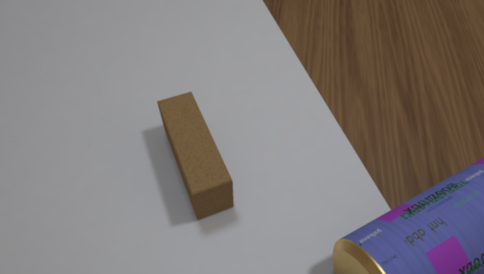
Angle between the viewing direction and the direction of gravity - 38 degrees
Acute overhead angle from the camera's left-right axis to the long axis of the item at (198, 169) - 67 degrees
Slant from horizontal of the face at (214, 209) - 90 degrees
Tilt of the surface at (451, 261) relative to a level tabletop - 30 degrees
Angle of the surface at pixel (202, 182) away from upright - 90 degrees
